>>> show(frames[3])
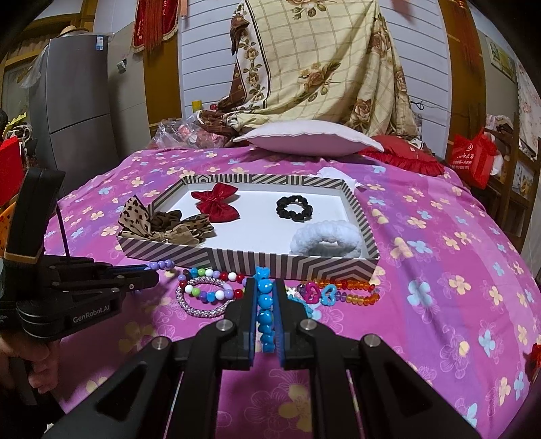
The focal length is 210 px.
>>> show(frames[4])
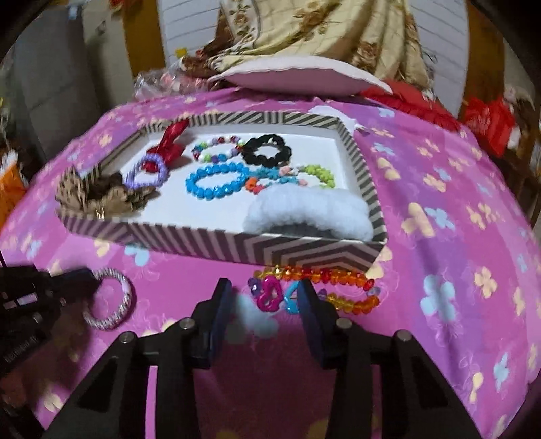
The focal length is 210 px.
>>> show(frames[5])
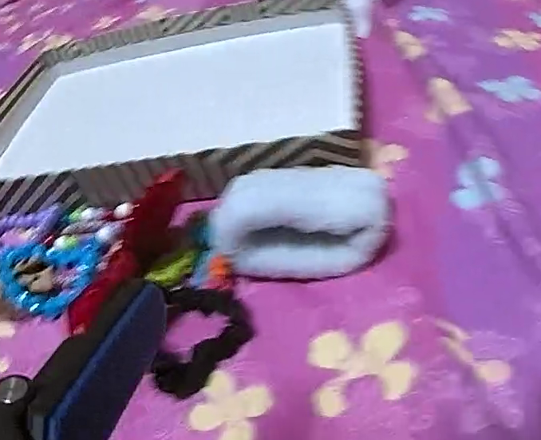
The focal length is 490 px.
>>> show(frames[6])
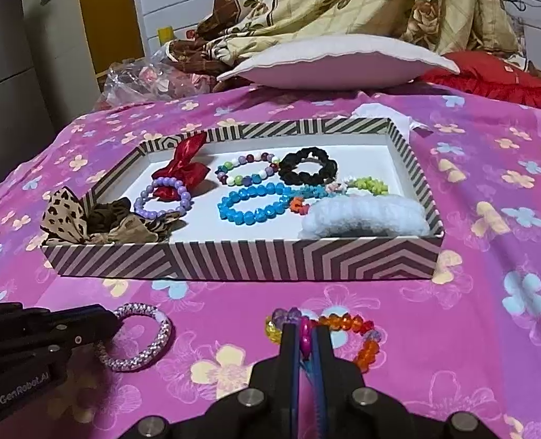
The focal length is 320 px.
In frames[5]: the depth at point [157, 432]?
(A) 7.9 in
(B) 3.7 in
A
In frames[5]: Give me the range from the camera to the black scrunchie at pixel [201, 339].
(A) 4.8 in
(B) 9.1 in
B
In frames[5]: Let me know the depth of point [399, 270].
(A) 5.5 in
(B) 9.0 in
B
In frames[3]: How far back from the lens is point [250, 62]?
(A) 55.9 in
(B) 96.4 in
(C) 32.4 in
C
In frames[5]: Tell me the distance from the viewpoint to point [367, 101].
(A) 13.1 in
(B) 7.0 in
A
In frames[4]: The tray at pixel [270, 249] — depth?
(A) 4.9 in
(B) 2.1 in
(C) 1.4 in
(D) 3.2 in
A
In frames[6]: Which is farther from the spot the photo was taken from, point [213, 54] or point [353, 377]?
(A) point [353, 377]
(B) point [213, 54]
B
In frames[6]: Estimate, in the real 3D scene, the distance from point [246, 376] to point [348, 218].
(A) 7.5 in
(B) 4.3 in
B
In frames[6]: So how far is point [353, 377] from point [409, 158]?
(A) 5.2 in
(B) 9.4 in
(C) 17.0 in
B
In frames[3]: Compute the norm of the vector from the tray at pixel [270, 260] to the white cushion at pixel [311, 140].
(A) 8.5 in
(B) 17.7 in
B
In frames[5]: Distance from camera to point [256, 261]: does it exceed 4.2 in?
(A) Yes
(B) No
A
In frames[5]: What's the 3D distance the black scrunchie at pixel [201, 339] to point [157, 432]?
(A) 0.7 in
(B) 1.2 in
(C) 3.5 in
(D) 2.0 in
D
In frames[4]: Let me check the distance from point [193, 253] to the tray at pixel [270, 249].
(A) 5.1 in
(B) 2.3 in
B
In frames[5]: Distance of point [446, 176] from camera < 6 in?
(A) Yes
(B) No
B
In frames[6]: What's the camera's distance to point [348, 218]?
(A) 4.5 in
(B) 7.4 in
B
